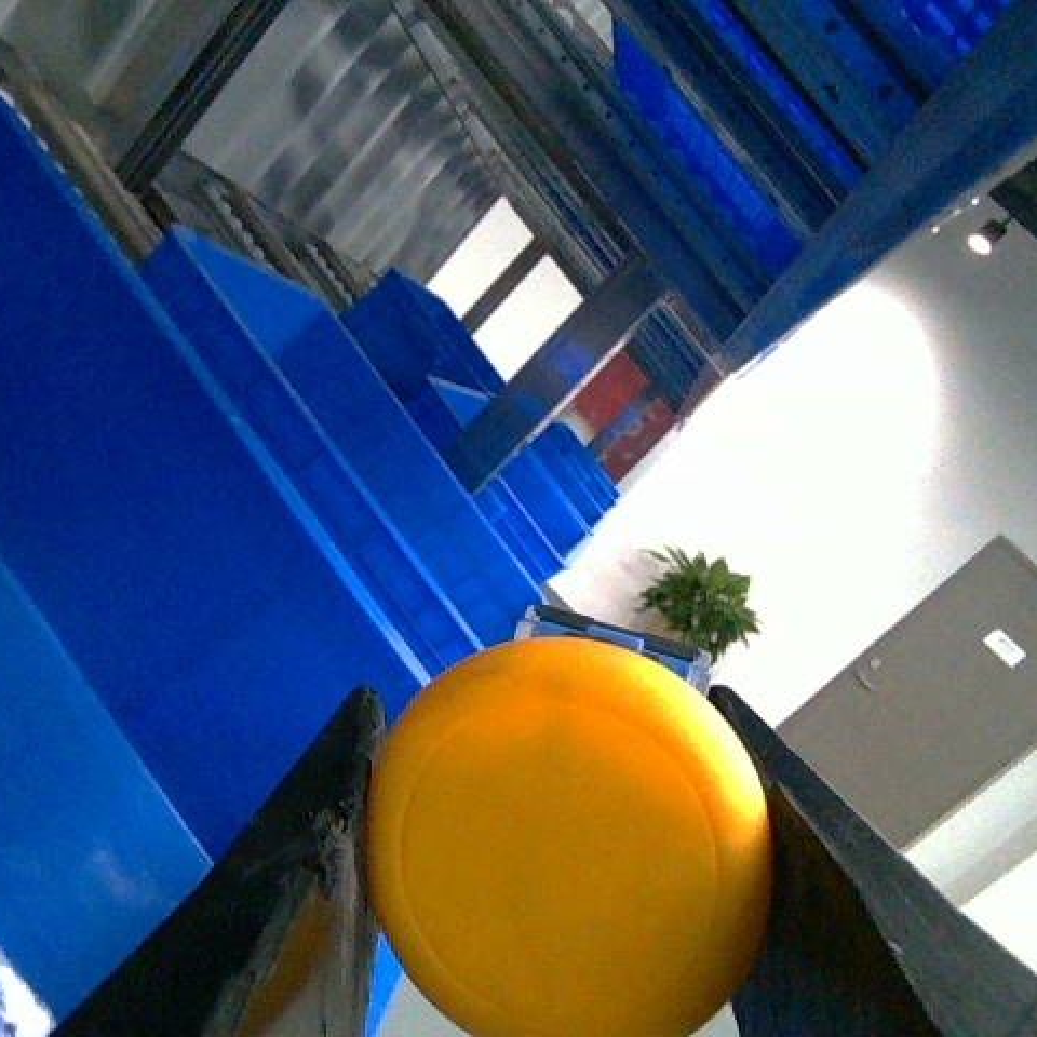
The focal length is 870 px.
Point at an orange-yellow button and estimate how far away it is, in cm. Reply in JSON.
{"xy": [573, 854], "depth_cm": 7.8}
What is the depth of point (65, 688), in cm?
48.4
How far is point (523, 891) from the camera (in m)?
0.08
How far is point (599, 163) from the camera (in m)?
0.94
